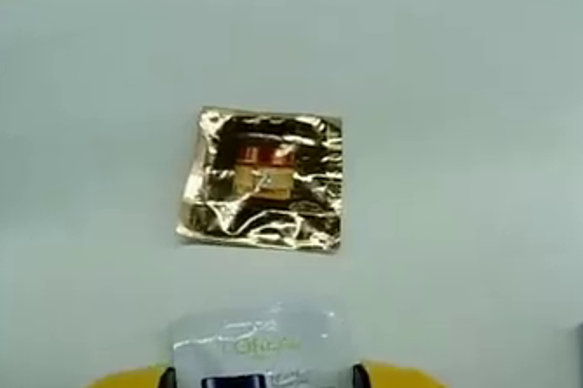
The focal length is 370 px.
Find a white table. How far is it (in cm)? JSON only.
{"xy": [467, 96], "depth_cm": 17.1}
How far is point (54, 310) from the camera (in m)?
0.13
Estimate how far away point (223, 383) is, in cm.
12.0
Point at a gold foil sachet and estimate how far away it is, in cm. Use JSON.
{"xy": [263, 178], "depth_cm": 15.1}
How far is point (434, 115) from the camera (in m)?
0.17
